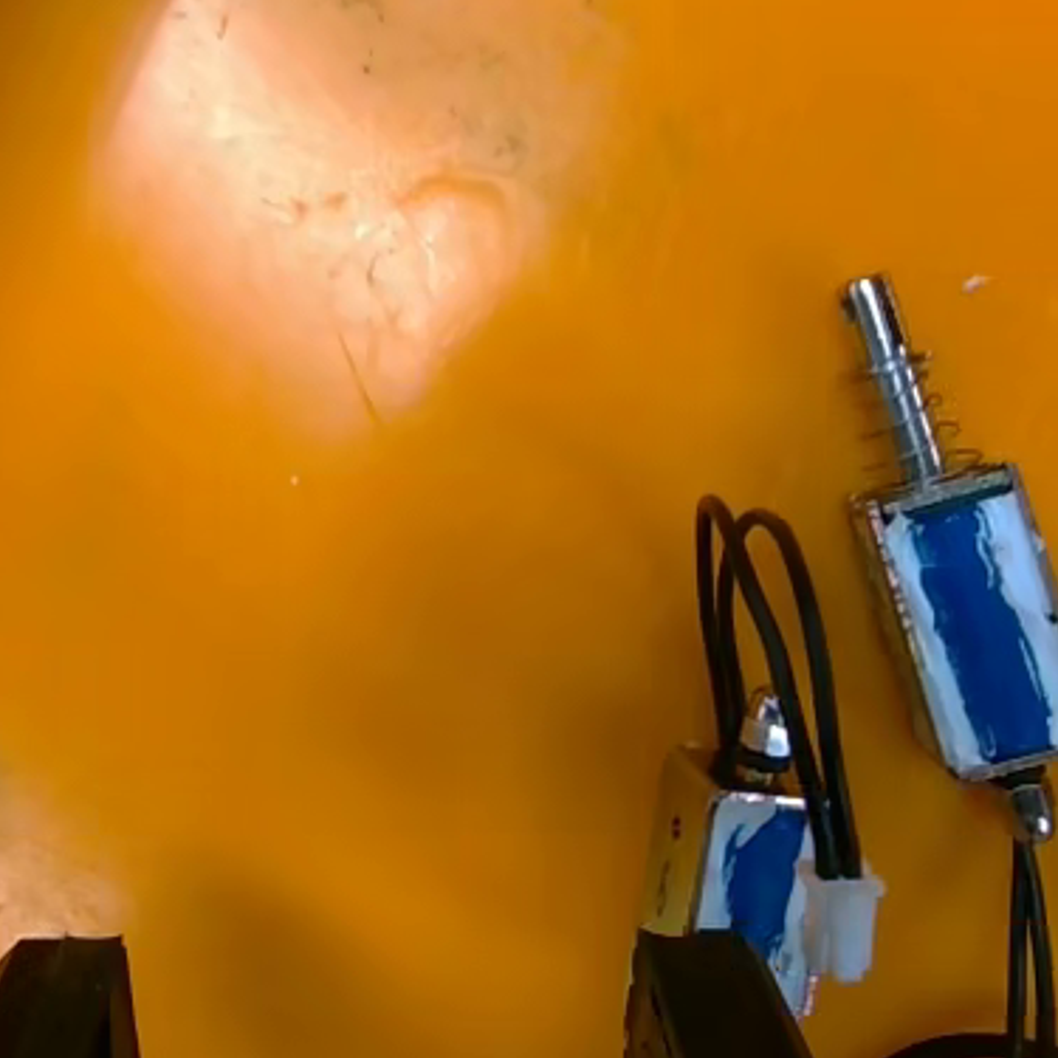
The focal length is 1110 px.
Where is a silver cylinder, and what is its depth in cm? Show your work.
Position in the image: (881, 334)
Edge pixels: (862, 277), (933, 480)
Apparent size = √((933 - 862)² + (480 - 277)²) = 215 px
True size ≈ 2.3 cm
Depth = focal length · true size / apparent size = 1110 · 2.3 / 215 = 11.9 cm
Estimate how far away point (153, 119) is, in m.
0.132
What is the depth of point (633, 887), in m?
0.130
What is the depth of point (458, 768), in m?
0.132
